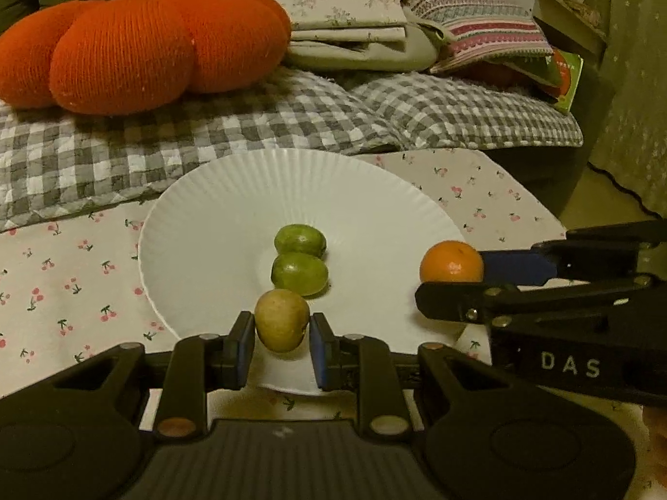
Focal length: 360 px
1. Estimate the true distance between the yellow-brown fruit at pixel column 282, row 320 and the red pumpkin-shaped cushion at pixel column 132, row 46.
0.235 metres
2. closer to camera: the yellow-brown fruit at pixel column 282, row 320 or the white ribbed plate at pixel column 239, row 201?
The yellow-brown fruit
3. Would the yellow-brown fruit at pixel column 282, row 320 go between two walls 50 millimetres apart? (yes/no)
Yes
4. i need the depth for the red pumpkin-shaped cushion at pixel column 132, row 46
0.236 metres
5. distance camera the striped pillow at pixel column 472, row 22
0.467 metres
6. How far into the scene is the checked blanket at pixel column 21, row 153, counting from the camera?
0.246 metres
